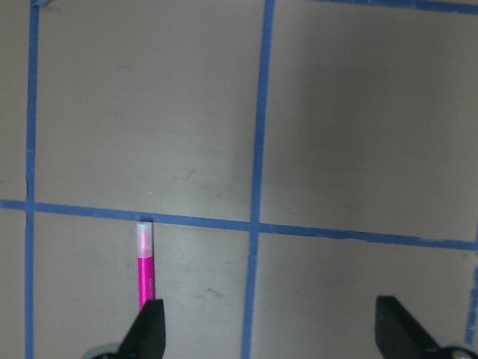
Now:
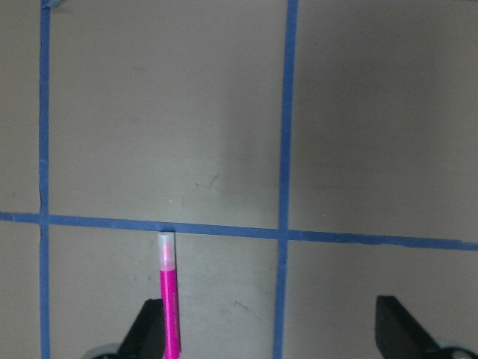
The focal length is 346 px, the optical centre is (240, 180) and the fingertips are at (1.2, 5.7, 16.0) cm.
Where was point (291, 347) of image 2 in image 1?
[260, 331]
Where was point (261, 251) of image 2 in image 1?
[234, 242]
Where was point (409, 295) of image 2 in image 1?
[368, 287]
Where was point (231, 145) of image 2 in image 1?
[207, 142]
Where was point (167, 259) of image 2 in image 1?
[145, 247]
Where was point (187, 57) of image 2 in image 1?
[168, 57]
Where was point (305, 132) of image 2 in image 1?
[279, 132]
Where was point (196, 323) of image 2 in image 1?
[170, 307]
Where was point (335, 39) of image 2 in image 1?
[309, 45]
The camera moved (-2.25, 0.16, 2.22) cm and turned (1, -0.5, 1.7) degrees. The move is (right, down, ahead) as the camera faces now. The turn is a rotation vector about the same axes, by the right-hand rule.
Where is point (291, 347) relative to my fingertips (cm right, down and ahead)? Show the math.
In image 1: (260, 331)
Lens distortion: small
Without the rotation = (260, 331) rotated by (-1, 0.5, -1.7) degrees = (268, 338)
Shift in x = 268 − 291 = -23 px
Pixels from centre = 268 − 240 = 28 px
Depth = (focal length × move right − pixels from centre × move ahead) ÷ shift = (346 × (-2.25) − 28 × 2.22) ÷ (-23) = (-778.5 − 62.16) ÷ (-23) = -840.66 ÷ (-23) = 36.6 cm
Right of the camera = (x − centre x) × depth ÷ focal length = (291 − 240) × 36.6 ÷ 346 = 5.4 cm
Down from the camera = (y − centre y) × depth ÷ focal length = (347 − 180) × 36.6 ÷ 346 = 17.7 cm
From the fingertips = (right, down, depth) − fingertips = (5.4, 17.7, 36.6) − (1.2, 5.7, 16.0) = (4.2, 12.0, 20.6) cm
Would closing now pinch that exact spot? no
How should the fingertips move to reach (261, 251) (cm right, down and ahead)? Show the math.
In image 1: (234, 242)
Lens distortion: small
Without the rotation = (234, 242) rotated by (-1, 0.5, -1.7) degrees = (239, 248)
Shift in x = 239 − 261 = -22 px
Pixels from centre = 239 − 240 = -1 px
Depth = (focal length × move right − pixels from centre × move ahead) ÷ shift = (346 × (-2.25) − (-1) × 2.22) ÷ (-22) = (-778.5 − (-2.22)) ÷ (-22) = -776.28 ÷ (-22) = 35.3 cm
Right of the camera = (x − centre x) × depth ÷ focal length = (261 − 240) × 35.3 ÷ 346 = 2.1 cm
Down from the camera = (y − centre y) × depth ÷ focal length = (251 − 180) × 35.3 ÷ 346 = 7.2 cm
From the fingertips = (right, down, depth) − fingertips = (2.1, 7.2, 35.3) − (1.2, 5.7, 16.0) = (0.9, 1.5, 19.3) cm
Would closing now pinch that exact spot? no
